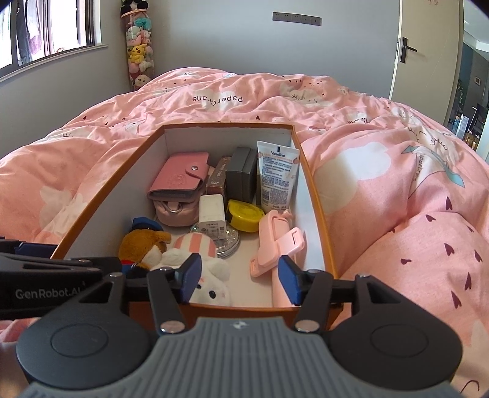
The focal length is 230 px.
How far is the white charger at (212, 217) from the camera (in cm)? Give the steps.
True size ≈ 3.2 cm
Endpoints: (198, 217), (225, 217)
Size in pixels = 225 - 198 = 27 px
Depth = focal length × true size / size in pixels = 230 × 3.2 / 27 = 27.3 cm
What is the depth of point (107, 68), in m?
1.499
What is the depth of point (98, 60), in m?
1.366
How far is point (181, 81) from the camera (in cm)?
96.4
